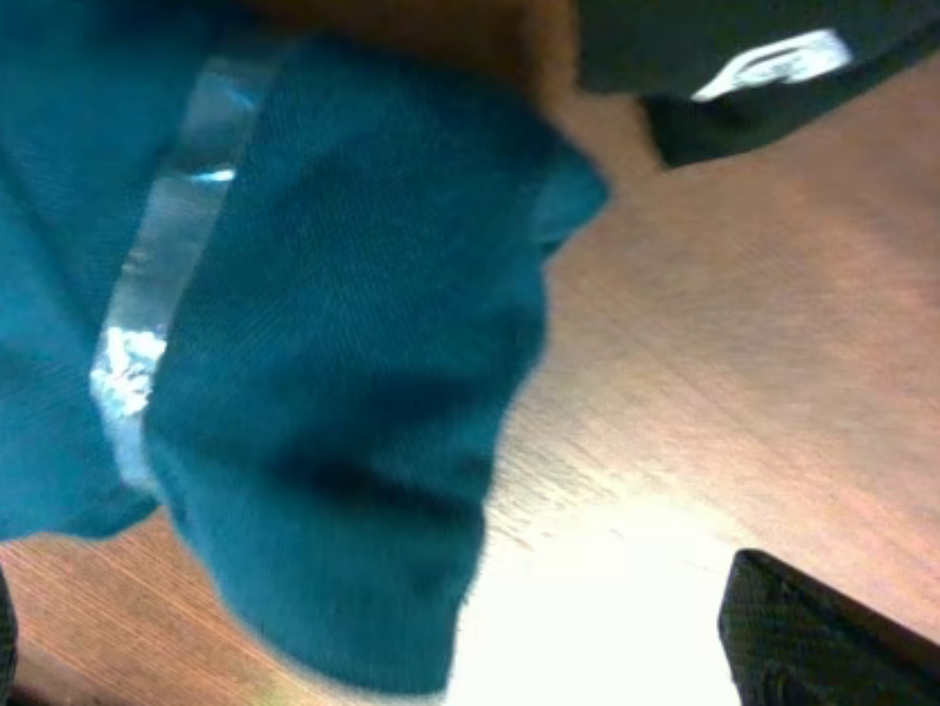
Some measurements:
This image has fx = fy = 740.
Input: In a sideways sweep starting at the far left edge of the camera view, does the gripper line up with the white logo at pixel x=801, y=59 before or after its current spot?
A. after
B. before
Output: A
Input: If I flick the white logo sideways toward whichever left-or-right border of the image is farthest, does it go right or left?
A. right
B. left
Output: B
